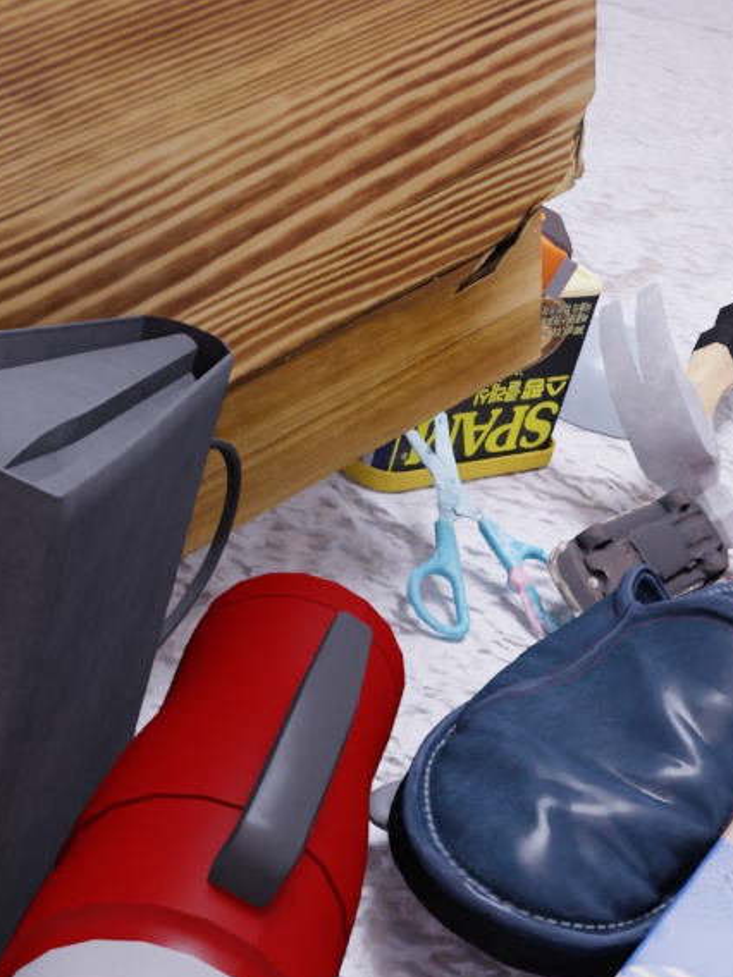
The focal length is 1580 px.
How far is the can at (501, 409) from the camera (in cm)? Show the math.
Edge pixels: (360, 486), (599, 277)
Real size ~ 16.1 cm
Apparent size = sqrt((599 - 360)**2 + (486 - 277)**2) = 317 px
Distance from the camera = focal length * real size / apparent size = 1580 * 16.1 / 317 = 80.2 cm
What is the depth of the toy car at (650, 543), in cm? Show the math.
Edge pixels: (561, 593), (716, 527)
Real size ~ 7.7 cm
Apparent size = sqrt((716 - 561)**2 + (593 - 527)**2) = 168 px
Distance from the camera = focal length * real size / apparent size = 1580 * 7.7 / 168 = 72.4 cm
